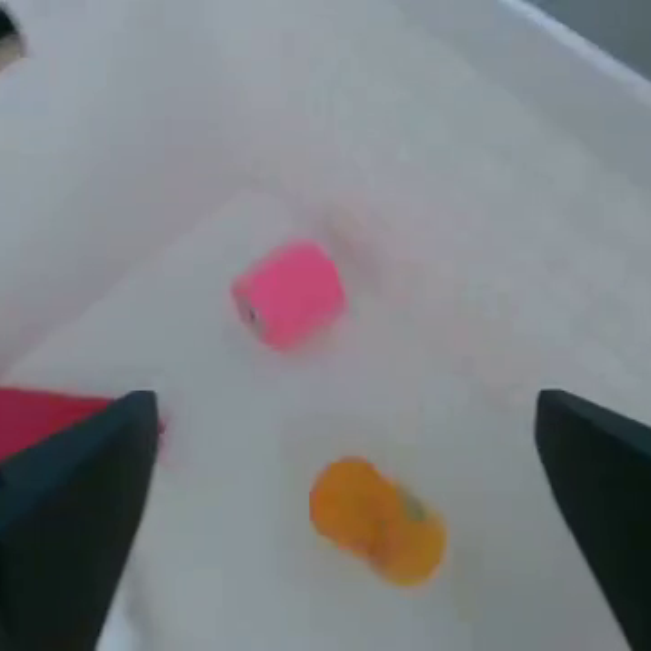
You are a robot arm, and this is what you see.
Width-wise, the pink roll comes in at 6.3 cm.
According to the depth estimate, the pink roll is 33.8 cm from the camera.
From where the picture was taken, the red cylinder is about 33.4 cm away.
